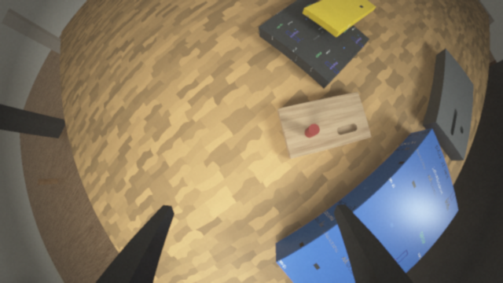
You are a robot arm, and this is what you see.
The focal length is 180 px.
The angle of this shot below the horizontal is 82°.
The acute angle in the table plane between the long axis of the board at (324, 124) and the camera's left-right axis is 13°.
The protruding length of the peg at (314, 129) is 2.4 cm.
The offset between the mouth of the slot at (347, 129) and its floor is 0.5 cm.
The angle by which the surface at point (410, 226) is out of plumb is 90°.
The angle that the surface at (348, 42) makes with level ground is 0°.
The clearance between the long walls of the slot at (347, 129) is 0.9 cm.
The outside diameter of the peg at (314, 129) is 1.1 cm.
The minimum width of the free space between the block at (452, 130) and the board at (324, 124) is 11.6 cm.
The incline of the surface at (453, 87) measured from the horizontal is 0°.
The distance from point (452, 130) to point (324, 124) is 23.0 cm.
